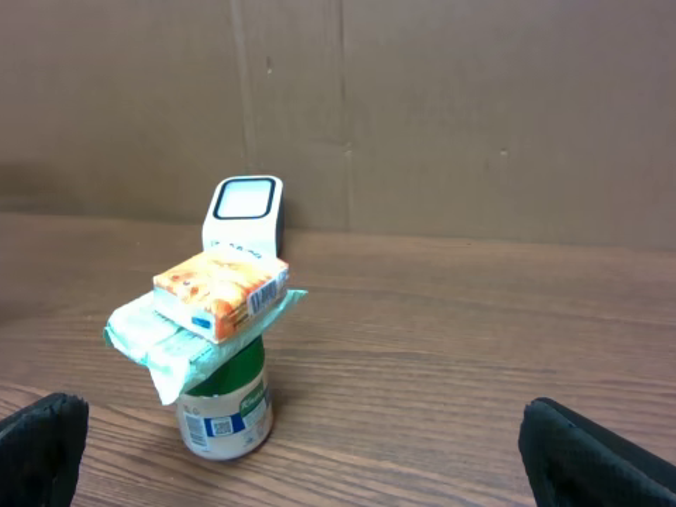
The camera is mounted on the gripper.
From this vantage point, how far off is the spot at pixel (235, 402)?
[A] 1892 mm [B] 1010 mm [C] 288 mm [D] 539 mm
[C] 288 mm
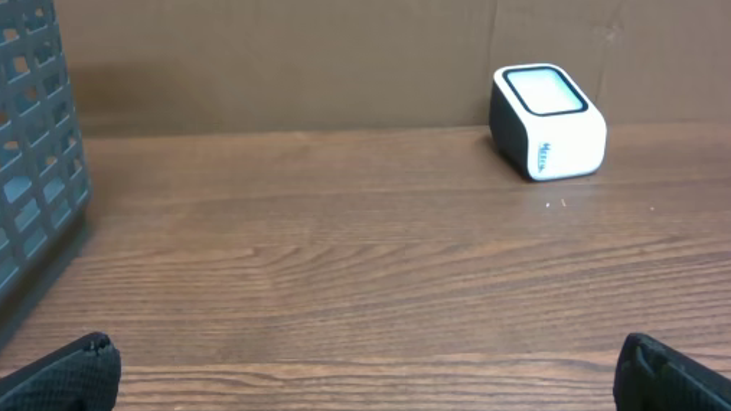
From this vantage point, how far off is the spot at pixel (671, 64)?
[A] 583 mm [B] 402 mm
[A] 583 mm
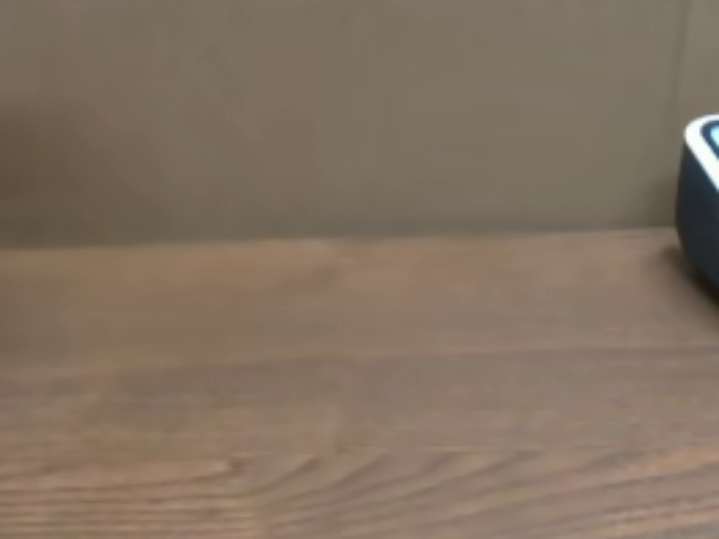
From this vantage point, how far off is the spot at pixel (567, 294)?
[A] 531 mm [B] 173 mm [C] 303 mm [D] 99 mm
[A] 531 mm
